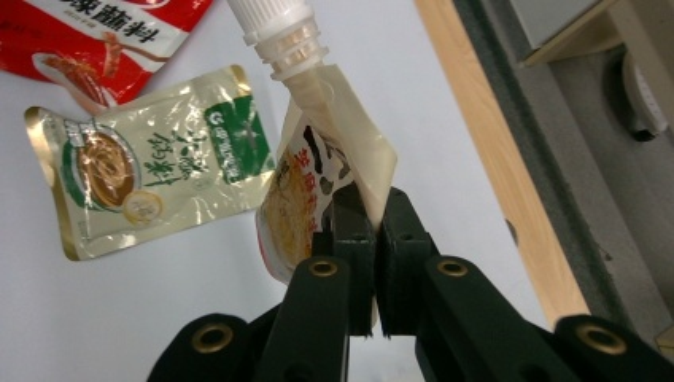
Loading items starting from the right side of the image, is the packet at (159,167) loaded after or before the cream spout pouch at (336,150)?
After
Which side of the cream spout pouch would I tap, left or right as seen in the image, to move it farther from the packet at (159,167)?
Left
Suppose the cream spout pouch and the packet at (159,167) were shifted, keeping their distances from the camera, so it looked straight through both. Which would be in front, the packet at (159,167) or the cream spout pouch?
The cream spout pouch
